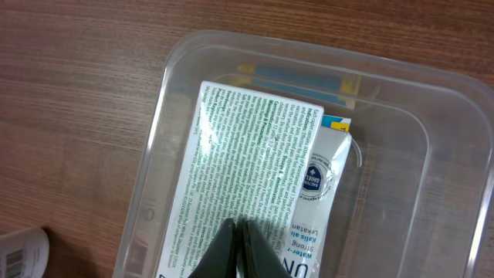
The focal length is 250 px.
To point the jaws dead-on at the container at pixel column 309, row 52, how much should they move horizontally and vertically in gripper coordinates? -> Right 5.1 centimetres, up 5.0 centimetres.
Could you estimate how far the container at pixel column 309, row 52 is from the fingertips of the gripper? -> 15.4 centimetres.
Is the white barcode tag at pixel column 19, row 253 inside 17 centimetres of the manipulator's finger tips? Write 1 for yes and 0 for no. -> 0
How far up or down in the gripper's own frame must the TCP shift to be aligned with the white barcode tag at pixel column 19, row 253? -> Down 9.5 centimetres.
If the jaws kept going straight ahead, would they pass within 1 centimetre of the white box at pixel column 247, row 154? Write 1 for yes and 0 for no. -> 0
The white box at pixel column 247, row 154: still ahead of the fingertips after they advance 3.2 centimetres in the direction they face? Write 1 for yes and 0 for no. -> 0
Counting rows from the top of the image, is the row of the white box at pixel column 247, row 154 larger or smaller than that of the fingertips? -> Smaller.
